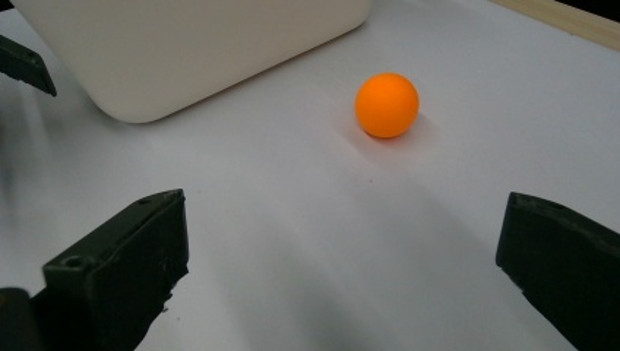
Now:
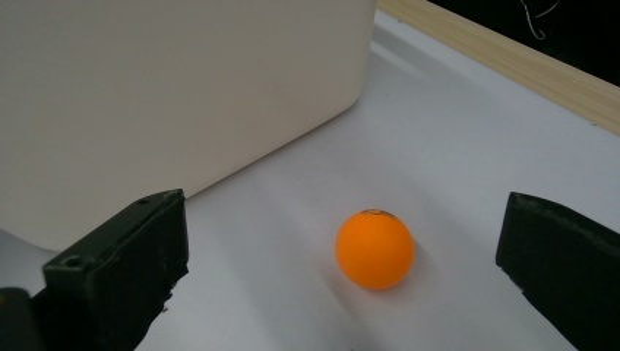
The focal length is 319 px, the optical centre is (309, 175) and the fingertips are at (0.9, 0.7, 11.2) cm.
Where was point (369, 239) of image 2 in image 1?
[386, 90]
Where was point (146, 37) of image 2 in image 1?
out of view
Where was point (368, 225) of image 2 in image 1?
[385, 82]
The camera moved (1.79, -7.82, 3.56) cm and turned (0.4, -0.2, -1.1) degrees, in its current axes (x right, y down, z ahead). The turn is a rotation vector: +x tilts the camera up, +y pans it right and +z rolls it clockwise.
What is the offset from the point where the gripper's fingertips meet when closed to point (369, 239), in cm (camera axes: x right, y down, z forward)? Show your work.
Same point in image 1: (386, 90)
Lens distortion: small
Without the rotation = (386, 90) rotated by (-0.4, 0.2, 1.1) degrees = (389, 94)
Shift in y = 94 - 239 = -145 px
Pixels from centre = 94 - 175 = -81 px
Depth = (focal length * move down - pixels from centre * move ahead) / shift = (319 * (-7.82) - (-81) * 3.56) / (-145) = (-2494.58 - (-288.36)) / (-145) = -2206.22 / (-145) = 15.2 cm
Right of the camera = (x - centre x) * depth / focal length = (369 - 309) * 15.2 / 319 = 2.9 cm
Down from the camera = (y - centre y) * depth / focal length = (239 - 175) * 15.2 / 319 = 3.0 cm
Offset = (right, down, depth) - fingertips = (2.9, 3.0, 15.2) - (0.9, 0.7, 11.2) = (2.0, 2.3, 4.0) cm
Between the fingers? no
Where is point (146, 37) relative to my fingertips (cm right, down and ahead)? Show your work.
Same point in image 1: out of view, so can't triangulate
Estimated depth ≈ 12.3 cm
Right of the camera = (x - centre x) * depth / focal length = (146 - 309) * 12.3 / 319 = -6.3 cm
Down from the camera = (y - centre y) * depth / focal length = (37 - 175) * 12.3 / 319 = -5.3 cm
Offset = (right, down, depth) - fingertips = (-6.3, -5.3, 12.3) - (0.9, 0.7, 11.2) = (-7.2, -6.0, 1.1) cm
Between the fingers? no
